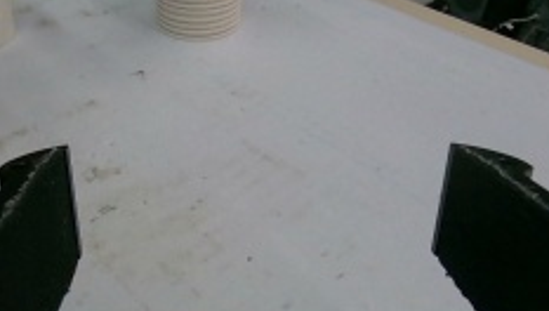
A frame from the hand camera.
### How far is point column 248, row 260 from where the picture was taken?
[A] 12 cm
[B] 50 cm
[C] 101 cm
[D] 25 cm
[D] 25 cm

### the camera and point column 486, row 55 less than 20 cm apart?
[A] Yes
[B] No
[B] No

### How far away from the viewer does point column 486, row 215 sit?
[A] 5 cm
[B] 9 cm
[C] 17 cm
[B] 9 cm

